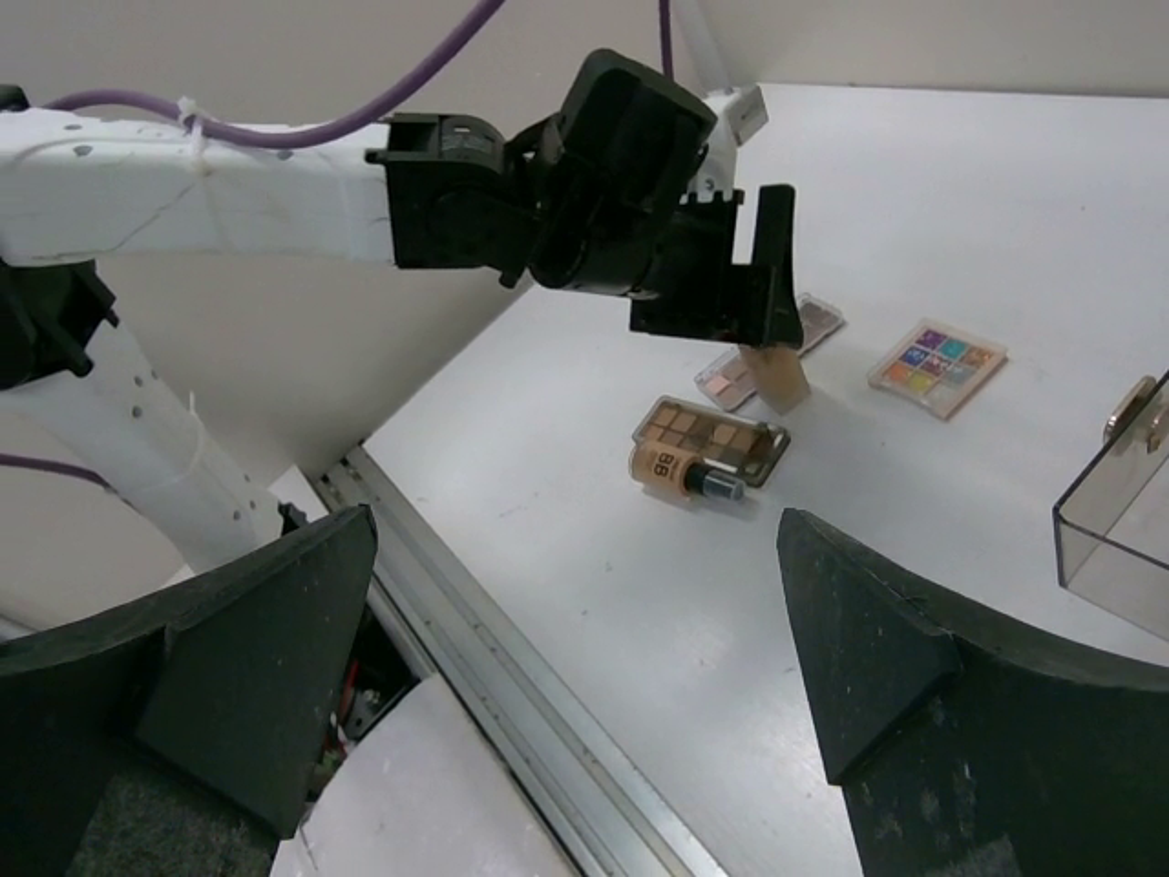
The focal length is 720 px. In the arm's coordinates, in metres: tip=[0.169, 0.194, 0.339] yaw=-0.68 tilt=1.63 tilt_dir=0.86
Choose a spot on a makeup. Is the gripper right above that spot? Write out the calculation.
Makeup: pixel (676, 470)
Spot straight below the gripper: (879, 875)
Offset right in the image ≈ -0.074 m
Offset up in the image ≈ 0.269 m
Image right, in the arm's axes = (cos(yaw), sin(yaw)) = (cos(-0.68), sin(-0.68)) = (0.778, -0.629)
Image up, in the arm's axes = (-sin(yaw), cos(yaw)) = (0.629, 0.778)
Move = offset right · image right + offset up · image up = -0.074 · (0.778, -0.629) + 0.269 · (0.629, 0.778) = (0.112, 0.256) m
Goal = tip + move = (0.169, 0.194) + (0.112, 0.256) = (0.281, 0.450) m
Length of the move = √(0.112² + 0.256²) = 0.279 m
Lined up (within 0.02 m)? 0.279 ≥ 0.02, so no
